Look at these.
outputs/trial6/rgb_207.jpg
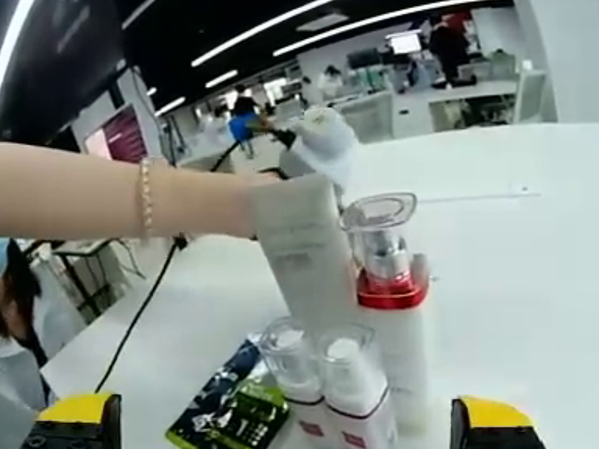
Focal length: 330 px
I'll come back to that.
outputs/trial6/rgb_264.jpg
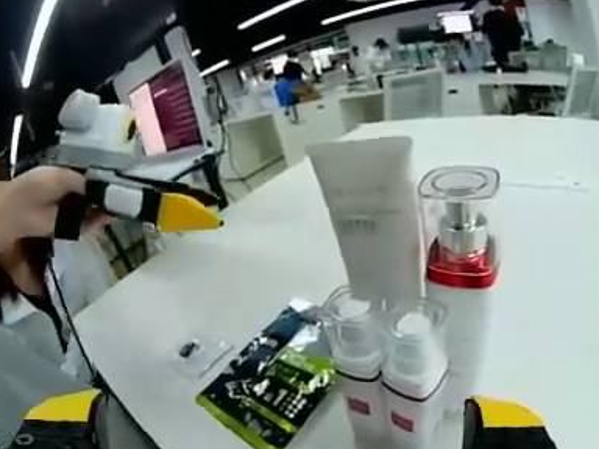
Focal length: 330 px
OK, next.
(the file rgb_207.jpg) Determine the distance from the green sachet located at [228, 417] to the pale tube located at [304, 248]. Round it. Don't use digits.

Eighteen centimetres.

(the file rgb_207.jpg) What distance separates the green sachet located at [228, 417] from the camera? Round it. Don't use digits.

Twenty-five centimetres.

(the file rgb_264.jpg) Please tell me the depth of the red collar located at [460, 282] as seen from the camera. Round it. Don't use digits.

Fourteen centimetres.

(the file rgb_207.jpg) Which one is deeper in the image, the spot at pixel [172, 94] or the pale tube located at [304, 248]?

The spot at pixel [172, 94].

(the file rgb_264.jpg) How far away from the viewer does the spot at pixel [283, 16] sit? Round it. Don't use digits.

Four hundred sixty centimetres.

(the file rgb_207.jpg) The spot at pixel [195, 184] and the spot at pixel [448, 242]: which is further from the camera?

The spot at pixel [448, 242].

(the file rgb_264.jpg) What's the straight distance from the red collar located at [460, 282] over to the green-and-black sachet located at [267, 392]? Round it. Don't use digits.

Nineteen centimetres.

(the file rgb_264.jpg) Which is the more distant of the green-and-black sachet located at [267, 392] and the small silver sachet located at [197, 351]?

The small silver sachet.

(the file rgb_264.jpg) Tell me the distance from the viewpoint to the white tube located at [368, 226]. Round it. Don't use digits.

Eighteen centimetres.

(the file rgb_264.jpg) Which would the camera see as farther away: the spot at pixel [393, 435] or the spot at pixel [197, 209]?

The spot at pixel [197, 209].

